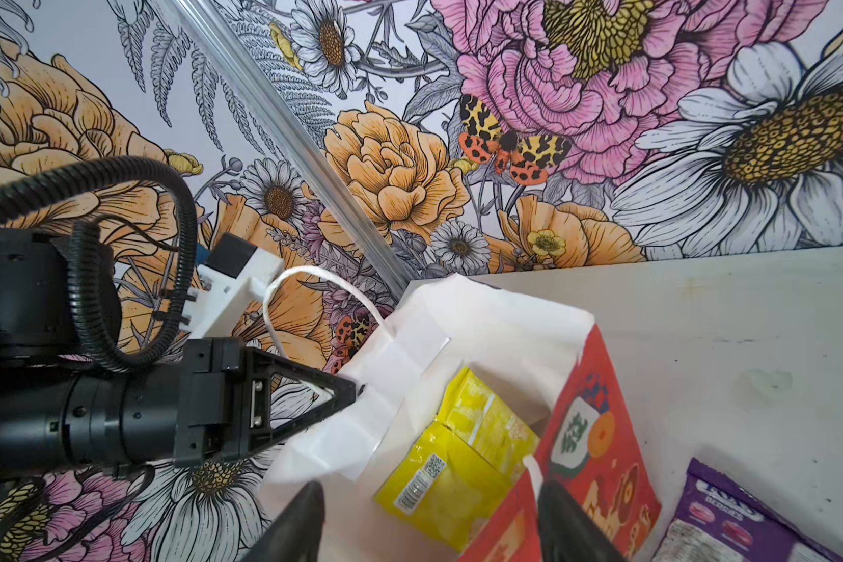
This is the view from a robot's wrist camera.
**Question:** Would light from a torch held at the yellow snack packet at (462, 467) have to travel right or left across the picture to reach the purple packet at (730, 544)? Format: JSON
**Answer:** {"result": "right"}

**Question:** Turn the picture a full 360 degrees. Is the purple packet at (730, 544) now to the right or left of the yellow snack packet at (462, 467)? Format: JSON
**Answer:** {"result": "right"}

